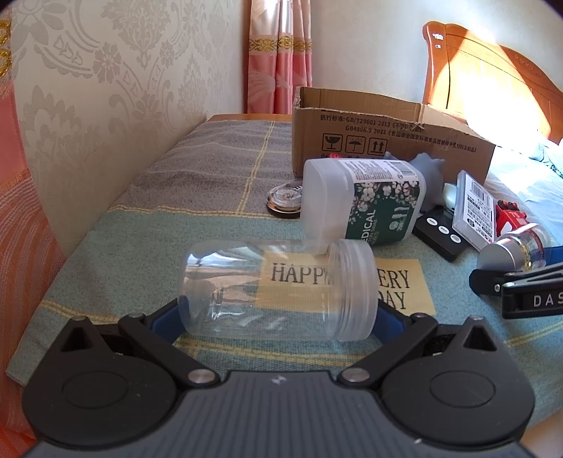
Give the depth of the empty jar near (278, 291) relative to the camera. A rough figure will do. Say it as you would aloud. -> eleven centimetres
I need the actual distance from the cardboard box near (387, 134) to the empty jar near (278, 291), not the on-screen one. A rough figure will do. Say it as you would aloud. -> twenty-one centimetres
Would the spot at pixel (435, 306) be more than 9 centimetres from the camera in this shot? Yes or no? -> yes
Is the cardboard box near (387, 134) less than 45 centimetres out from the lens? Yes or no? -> yes
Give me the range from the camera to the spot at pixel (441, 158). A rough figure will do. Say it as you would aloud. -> twenty-four centimetres
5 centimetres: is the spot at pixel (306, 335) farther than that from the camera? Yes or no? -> yes
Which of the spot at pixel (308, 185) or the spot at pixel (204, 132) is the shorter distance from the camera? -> the spot at pixel (308, 185)
